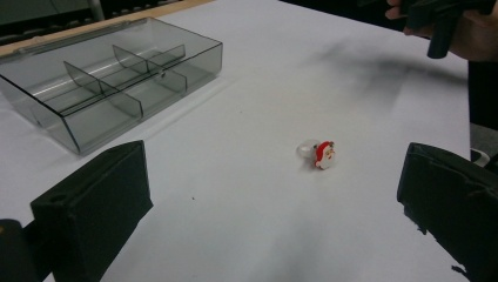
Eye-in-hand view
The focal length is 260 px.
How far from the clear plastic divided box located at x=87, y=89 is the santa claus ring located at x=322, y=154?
About 249 mm
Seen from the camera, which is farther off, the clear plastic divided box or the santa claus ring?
The clear plastic divided box
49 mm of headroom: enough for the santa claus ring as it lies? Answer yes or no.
Yes
